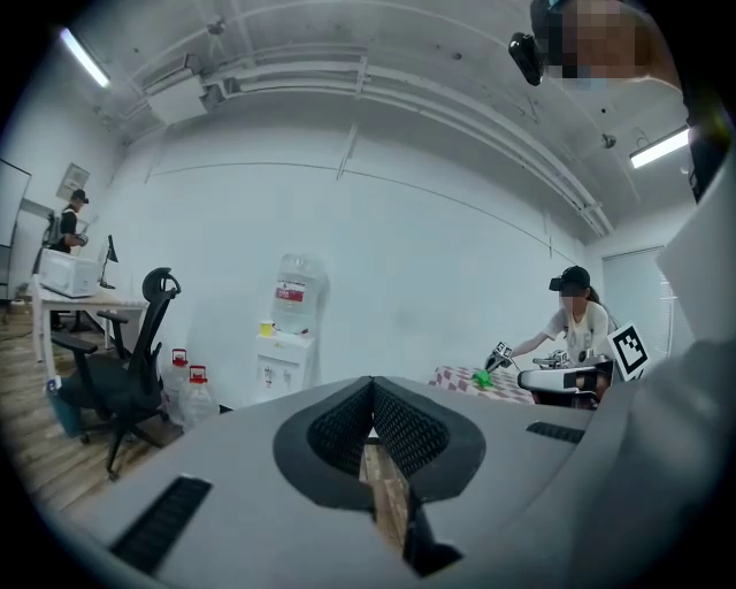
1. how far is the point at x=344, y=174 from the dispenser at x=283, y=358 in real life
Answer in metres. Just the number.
1.385
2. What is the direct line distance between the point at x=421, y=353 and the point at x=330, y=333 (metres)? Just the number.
0.676
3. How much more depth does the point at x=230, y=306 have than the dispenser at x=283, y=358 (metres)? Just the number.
0.241
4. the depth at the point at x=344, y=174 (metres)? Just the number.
1.225
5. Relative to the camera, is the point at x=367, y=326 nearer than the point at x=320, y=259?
No
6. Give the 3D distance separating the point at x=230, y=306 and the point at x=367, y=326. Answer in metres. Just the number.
1.014
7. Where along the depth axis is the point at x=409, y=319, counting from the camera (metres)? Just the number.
1.221
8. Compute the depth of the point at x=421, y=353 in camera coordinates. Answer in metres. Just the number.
1.217
